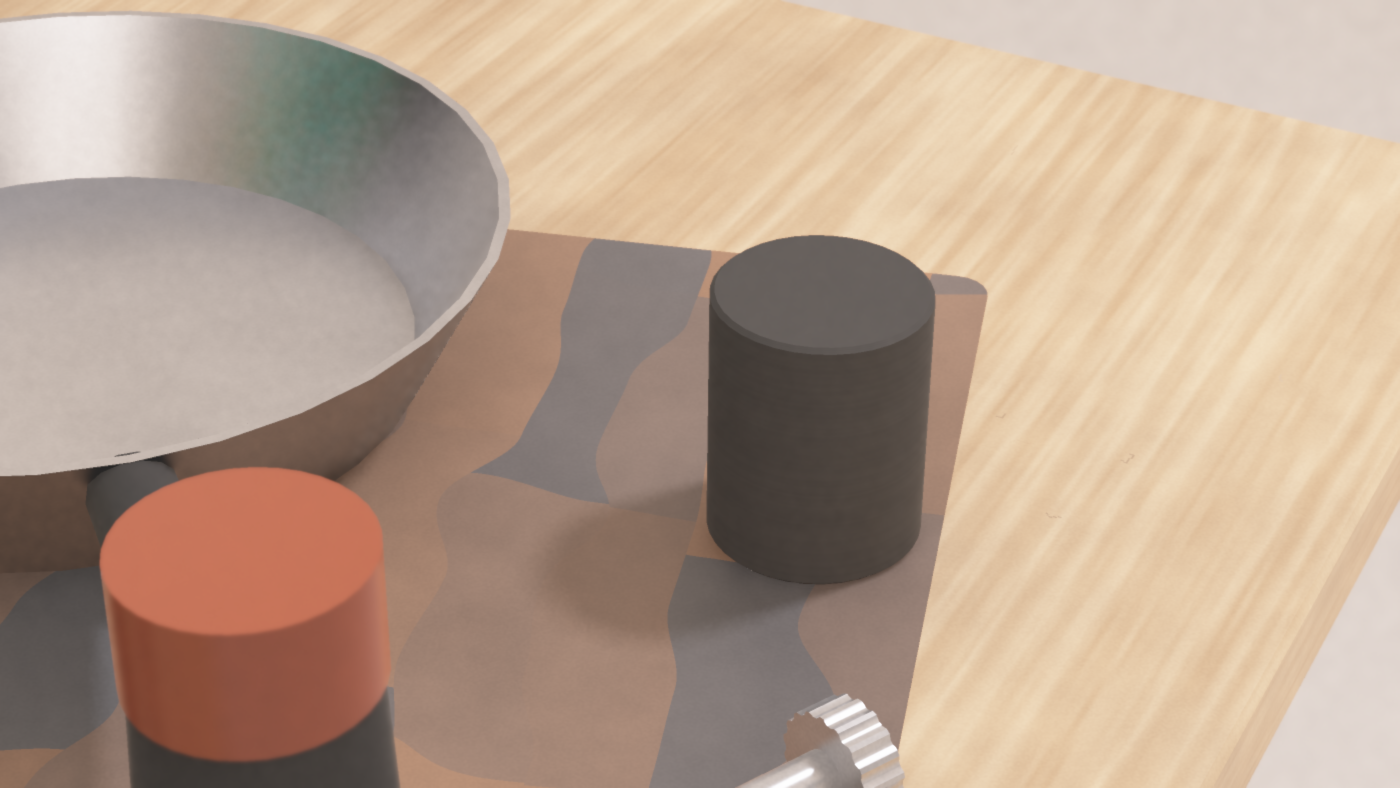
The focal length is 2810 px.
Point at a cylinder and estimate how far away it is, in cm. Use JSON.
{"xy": [818, 407], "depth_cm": 64.7}
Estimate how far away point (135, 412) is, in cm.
72.9
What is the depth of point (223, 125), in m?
0.83
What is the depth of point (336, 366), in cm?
74.8
